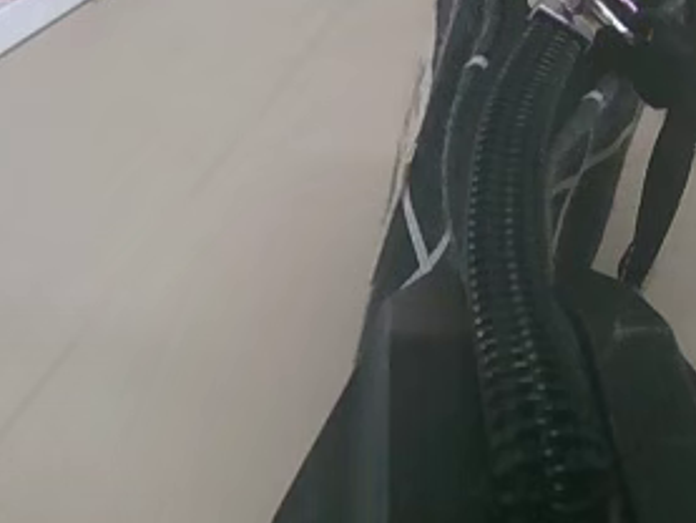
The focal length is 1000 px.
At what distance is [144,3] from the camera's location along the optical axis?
64.0 cm

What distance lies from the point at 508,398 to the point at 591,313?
0.013m

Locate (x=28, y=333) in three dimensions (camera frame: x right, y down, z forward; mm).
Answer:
(-108, 24, 341)

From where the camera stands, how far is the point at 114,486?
0.255 metres

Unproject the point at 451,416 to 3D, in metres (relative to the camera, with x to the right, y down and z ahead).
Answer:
(0.007, 0.010, 0.067)

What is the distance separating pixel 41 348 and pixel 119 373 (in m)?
0.047

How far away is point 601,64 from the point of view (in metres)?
0.097

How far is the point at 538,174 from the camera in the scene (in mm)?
83

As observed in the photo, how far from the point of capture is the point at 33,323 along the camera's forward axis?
34.6 cm

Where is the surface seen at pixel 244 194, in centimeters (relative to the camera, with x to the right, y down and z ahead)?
(-3.6, -2.3, 35.1)

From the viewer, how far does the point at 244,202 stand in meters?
0.347

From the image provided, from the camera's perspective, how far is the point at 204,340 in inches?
11.39

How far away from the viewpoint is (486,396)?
0.220ft

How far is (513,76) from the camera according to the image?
0.091 m

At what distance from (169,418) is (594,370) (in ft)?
0.696
